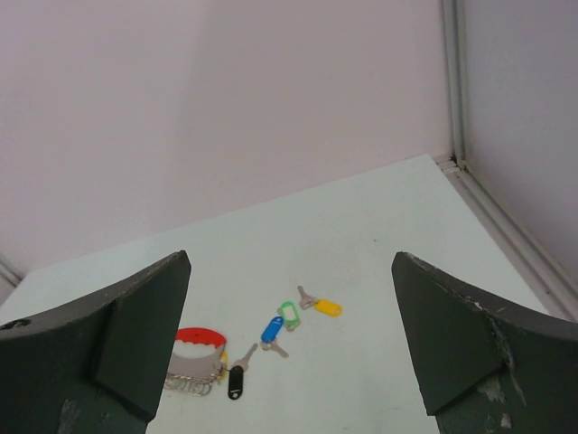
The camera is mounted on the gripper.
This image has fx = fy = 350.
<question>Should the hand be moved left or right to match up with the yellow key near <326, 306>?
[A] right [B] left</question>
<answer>A</answer>
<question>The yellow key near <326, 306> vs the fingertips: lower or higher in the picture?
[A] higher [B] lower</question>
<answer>B</answer>
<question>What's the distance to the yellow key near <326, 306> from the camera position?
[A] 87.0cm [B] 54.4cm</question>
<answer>B</answer>
